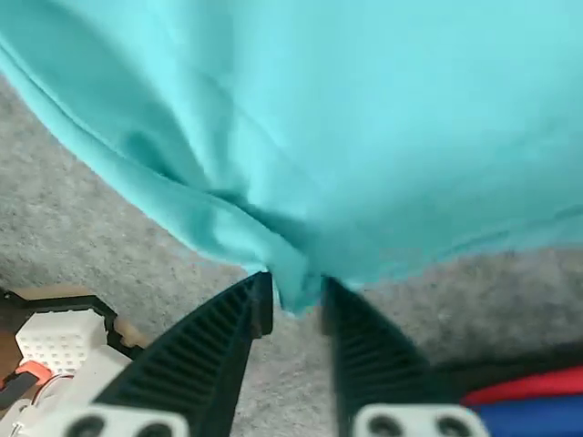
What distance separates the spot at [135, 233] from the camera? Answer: 194 mm
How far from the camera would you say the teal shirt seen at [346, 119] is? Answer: 131 mm
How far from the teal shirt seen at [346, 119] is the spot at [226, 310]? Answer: 69 mm
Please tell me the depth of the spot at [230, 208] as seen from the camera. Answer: 154 mm
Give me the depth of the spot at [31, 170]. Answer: 183 mm
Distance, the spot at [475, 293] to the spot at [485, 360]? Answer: 45 mm
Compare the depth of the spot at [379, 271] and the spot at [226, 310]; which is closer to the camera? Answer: The spot at [226, 310]
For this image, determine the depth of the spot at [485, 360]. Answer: 196 mm
